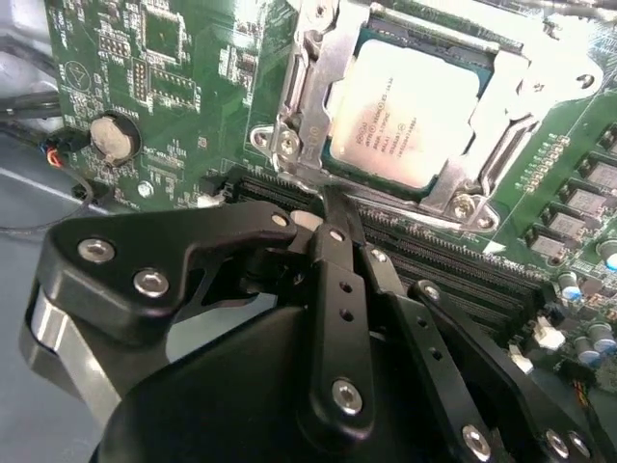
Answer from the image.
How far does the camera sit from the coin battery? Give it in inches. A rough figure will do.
7 inches
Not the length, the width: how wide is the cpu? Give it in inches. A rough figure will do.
2 inches
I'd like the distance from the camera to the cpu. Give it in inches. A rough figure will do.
5 inches
